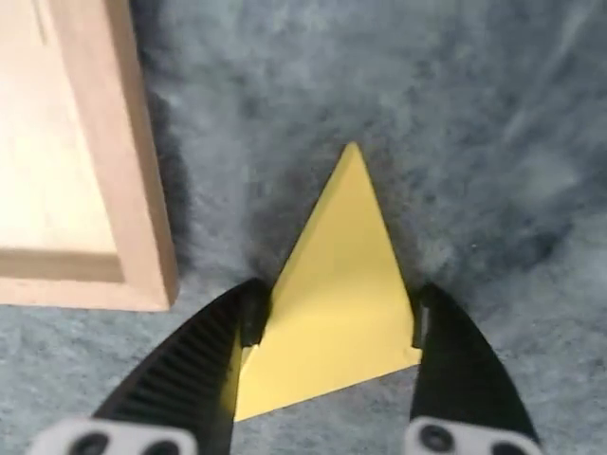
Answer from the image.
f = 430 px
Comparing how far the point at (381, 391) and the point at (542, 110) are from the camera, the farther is the point at (381, 391).
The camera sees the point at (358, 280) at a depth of 0.113 m.
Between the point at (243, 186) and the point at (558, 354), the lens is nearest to the point at (243, 186).
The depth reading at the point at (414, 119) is 0.087 m.
